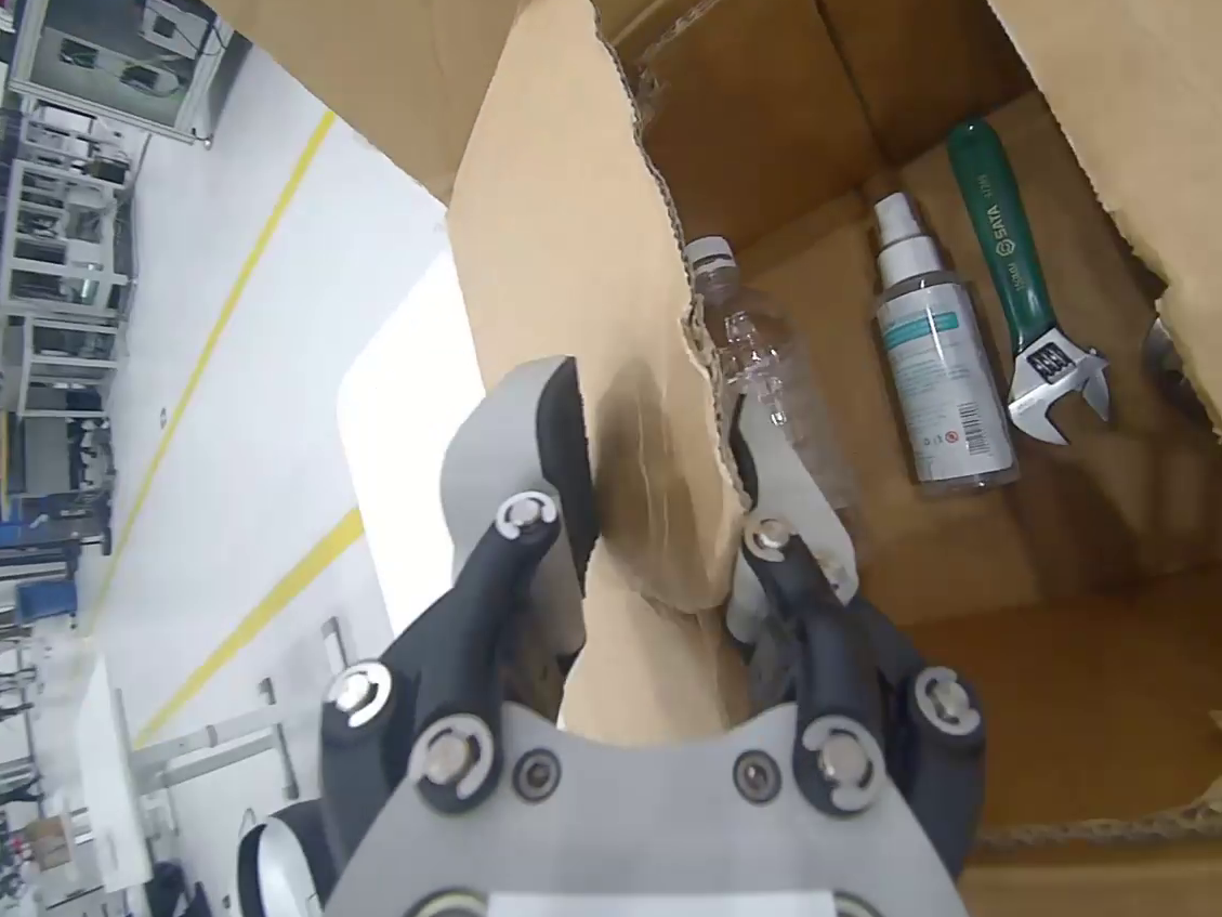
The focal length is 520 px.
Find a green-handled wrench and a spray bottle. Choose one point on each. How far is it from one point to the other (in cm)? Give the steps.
Green-handled wrench: at (1016, 276), depth ≈ 21.8 cm
Spray bottle: at (936, 365), depth ≈ 21.9 cm
Difference in the image plane ≈ 5.3 cm
Depth difference = 21.9 - 21.8 = 0.1 cm
Distance = √(difference in the image plane² + depth difference²) = √(5.3² + 0.1²) = 5.3 cm
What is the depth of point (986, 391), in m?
0.214
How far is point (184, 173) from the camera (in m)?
2.878
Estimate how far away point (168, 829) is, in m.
2.686
